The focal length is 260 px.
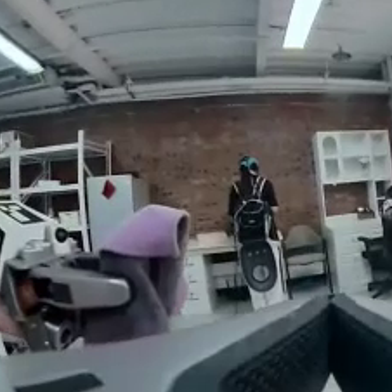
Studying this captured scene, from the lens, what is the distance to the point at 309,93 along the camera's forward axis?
318.8 centimetres

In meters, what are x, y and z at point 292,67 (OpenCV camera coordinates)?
(1.174, -1.776, 3.151)

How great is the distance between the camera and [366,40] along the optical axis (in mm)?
2237

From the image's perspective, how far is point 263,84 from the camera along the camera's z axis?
2.961 metres

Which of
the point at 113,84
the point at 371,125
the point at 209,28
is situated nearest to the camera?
the point at 209,28

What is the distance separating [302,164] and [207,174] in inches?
49.38

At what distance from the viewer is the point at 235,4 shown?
2.081 meters

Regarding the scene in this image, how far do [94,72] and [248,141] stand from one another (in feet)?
6.901

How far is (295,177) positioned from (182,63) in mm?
2106

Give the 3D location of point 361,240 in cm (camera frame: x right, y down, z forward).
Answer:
(169.3, 52.7, 238.1)

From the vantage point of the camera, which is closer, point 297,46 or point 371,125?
point 297,46

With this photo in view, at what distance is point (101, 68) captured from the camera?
130.23 inches

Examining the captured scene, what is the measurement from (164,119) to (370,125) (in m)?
2.874

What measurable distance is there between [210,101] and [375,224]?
8.676 feet

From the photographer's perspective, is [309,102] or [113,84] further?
[113,84]

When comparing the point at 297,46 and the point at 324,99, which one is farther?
the point at 324,99

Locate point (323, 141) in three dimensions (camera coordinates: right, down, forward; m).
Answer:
(1.506, -0.675, 2.887)

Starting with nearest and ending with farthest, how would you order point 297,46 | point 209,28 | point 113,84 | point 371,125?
point 297,46 < point 209,28 < point 371,125 < point 113,84

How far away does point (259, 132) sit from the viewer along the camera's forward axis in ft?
10.981

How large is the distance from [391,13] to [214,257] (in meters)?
3.450

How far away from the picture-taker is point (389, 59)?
249.1 cm

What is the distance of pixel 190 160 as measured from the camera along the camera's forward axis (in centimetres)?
354.5

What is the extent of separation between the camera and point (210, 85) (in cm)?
307.4
